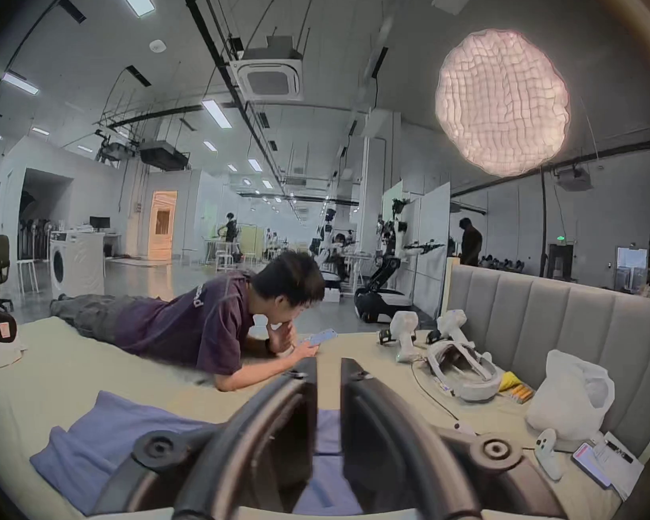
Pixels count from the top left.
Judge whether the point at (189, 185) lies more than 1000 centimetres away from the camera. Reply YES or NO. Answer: NO.
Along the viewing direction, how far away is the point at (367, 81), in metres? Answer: About 3.539 metres.
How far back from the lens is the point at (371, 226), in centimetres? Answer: About 580.0 centimetres.
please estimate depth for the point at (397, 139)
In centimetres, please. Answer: About 575.7 centimetres.
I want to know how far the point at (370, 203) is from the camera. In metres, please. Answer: About 5.849 metres.
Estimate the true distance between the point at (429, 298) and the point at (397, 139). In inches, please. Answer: About 199.6 inches.
